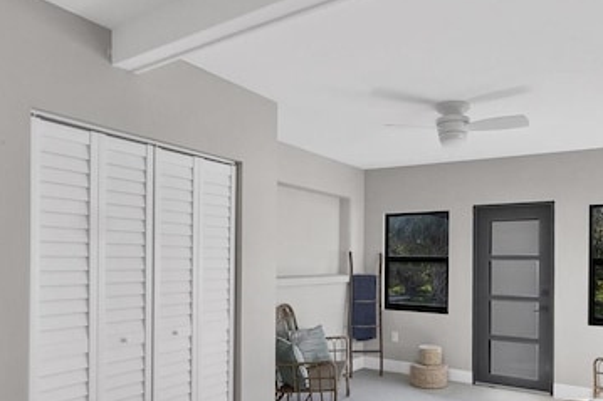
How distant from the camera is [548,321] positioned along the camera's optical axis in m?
4.76

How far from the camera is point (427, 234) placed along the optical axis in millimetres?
5734

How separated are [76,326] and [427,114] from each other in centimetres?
274

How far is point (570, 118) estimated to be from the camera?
3708mm

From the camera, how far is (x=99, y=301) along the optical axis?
265cm

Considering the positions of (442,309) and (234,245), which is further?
(442,309)

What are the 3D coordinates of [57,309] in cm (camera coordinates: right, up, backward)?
(-115, -54, -250)

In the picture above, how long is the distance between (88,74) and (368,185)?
13.0ft

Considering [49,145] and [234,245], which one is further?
[234,245]

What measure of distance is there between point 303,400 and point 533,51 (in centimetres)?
342

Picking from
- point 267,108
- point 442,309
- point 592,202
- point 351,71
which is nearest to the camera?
point 351,71

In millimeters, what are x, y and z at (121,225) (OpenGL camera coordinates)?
(-939, -149, -2793)

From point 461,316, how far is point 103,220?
13.2 feet

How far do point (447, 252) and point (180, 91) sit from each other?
360cm

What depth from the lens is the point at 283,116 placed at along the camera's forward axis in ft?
13.4

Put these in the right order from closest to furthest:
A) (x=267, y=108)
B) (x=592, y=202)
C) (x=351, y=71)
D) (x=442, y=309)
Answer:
(x=351, y=71), (x=267, y=108), (x=592, y=202), (x=442, y=309)

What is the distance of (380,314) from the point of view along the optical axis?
5.91 metres

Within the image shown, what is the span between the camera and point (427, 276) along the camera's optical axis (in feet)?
18.7

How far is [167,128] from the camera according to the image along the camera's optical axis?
3024 millimetres

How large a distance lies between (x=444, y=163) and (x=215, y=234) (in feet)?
10.6

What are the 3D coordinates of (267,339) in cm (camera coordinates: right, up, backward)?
(-23, -102, -355)

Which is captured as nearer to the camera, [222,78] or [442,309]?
[222,78]

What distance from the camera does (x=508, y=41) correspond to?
2.53 meters
